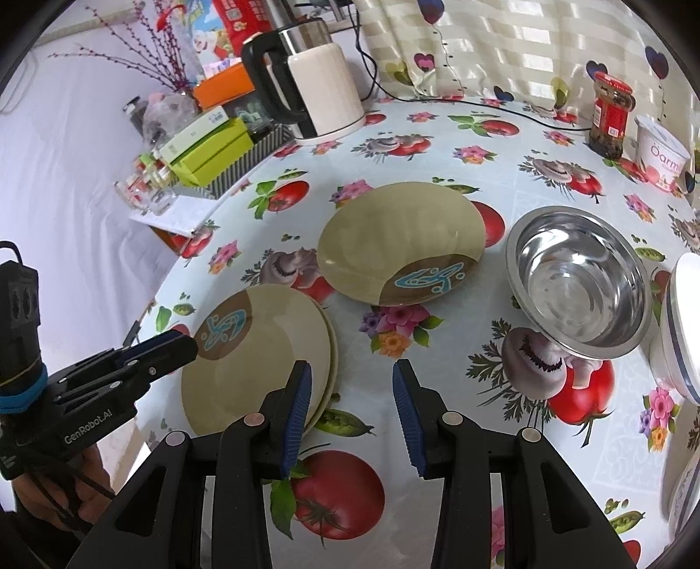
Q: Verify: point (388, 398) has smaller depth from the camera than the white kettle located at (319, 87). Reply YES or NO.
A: YES.
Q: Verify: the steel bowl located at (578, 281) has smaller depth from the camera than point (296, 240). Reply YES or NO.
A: YES.
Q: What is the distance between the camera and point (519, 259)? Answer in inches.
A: Approximately 6.3 in.
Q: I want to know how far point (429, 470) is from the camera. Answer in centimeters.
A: Approximately 6.5 cm.
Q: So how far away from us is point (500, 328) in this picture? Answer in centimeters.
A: Approximately 17.1 cm.
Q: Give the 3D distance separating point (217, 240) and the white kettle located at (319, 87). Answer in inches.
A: Approximately 11.7 in.
